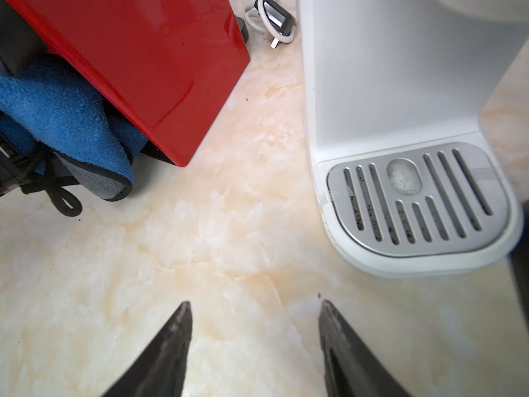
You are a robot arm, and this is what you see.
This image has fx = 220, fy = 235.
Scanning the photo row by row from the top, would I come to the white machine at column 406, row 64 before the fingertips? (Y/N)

Y

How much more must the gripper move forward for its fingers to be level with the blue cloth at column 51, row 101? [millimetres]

111

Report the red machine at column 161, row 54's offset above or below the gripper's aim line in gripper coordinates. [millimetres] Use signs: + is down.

-101

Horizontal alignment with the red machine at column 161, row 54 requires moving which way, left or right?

left

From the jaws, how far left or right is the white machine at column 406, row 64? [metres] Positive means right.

+0.088

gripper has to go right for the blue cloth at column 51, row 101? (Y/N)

N

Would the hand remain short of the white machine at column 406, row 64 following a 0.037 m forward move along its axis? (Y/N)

Y

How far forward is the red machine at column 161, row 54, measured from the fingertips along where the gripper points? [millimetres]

164

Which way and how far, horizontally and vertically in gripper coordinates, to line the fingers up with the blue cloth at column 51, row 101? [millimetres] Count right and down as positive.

(-153, -69)

